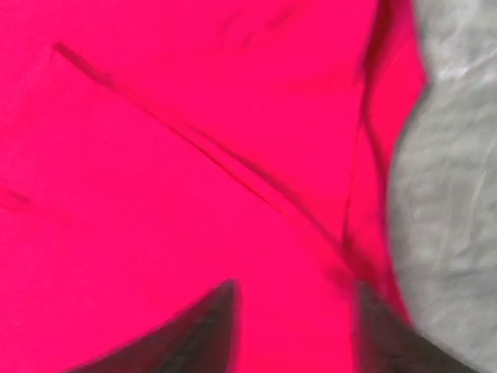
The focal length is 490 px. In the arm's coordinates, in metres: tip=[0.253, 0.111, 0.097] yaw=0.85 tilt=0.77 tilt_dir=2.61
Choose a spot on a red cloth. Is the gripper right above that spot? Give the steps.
Red cloth: at (132, 139)
Going straight down, the gripper lands at: (333, 253)
Gap right in the image ≈ -0.100 m
Gap up in the image ≈ 0.053 m
Image right, in the arm's axes = (cos(yaw), sin(yaw)) = (cos(0.85), sin(0.85)) = (0.660, 0.751)
Image up, in the arm's axes = (-sin(yaw), cos(yaw)) = (-0.751, 0.660)
Move = gap right × image right + gap up × image up = -0.100 × (0.660, 0.751) + 0.053 × (-0.751, 0.660) = (-0.106, -0.040) m
Target = tip + move = (0.253, 0.111) + (-0.106, -0.040) = (0.147, 0.071) m
Distance to move = √((-0.106)² + (-0.040)²) = 0.113 m
Lined up (within 0.02 m)? 0.113 ≥ 0.02, so no
